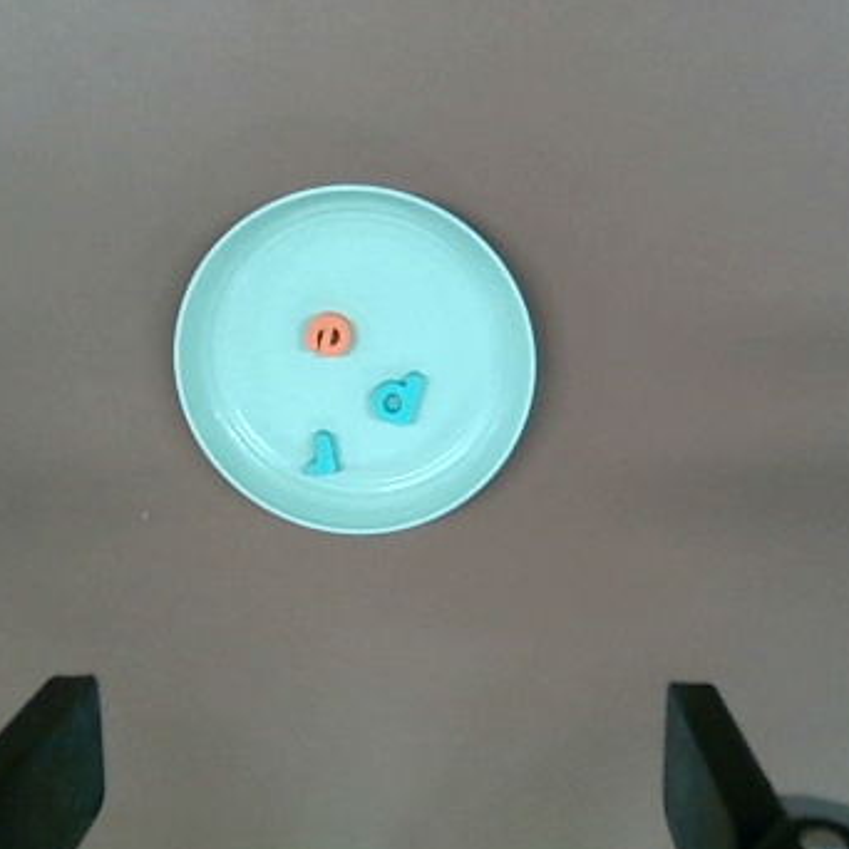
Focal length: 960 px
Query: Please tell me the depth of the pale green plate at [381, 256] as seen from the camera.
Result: Roughly 53.2 cm from the viewpoint.
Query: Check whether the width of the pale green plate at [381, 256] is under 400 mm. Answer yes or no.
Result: yes
